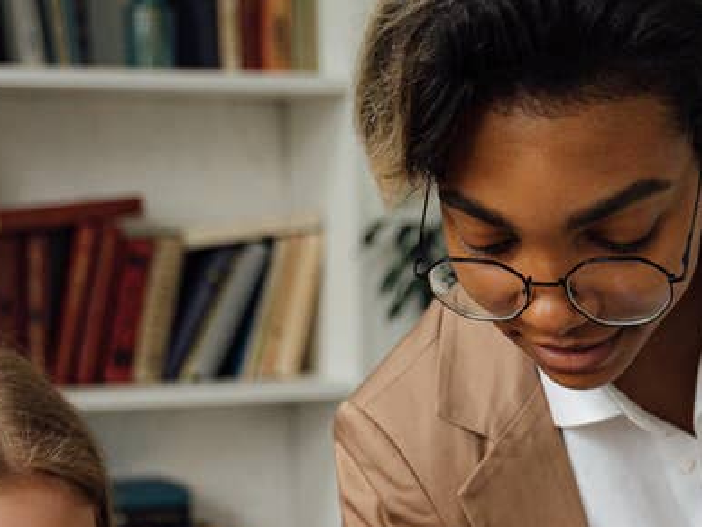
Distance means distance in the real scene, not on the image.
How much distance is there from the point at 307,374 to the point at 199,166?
1.36 feet

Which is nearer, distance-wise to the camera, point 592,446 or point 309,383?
point 592,446

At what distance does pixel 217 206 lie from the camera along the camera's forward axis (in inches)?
82.1

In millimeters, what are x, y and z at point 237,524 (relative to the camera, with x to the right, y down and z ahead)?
(-206, 476, 2143)

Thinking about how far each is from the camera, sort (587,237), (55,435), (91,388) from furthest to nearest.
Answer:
1. (91,388)
2. (55,435)
3. (587,237)

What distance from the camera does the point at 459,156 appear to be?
2.50 ft

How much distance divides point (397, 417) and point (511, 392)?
3.9 inches

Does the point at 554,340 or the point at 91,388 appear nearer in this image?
the point at 554,340

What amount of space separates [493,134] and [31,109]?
141 cm

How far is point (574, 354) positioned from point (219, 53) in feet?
3.98

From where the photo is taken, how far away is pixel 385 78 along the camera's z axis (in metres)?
0.78

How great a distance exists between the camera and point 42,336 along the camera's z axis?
1.86m

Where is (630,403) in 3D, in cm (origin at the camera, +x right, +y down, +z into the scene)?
(23, 12, 96)

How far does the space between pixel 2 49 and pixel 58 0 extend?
0.11m

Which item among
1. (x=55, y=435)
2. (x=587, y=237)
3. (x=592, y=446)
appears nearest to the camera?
(x=587, y=237)

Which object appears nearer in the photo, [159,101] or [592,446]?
[592,446]

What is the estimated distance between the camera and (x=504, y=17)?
27.9 inches

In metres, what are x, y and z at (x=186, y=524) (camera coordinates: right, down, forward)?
(-0.28, 0.44, 2.00)

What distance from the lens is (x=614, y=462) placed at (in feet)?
3.19

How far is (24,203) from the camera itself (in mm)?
1991

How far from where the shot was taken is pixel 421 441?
953 millimetres

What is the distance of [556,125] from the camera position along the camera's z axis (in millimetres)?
717

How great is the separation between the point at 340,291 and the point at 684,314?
93cm
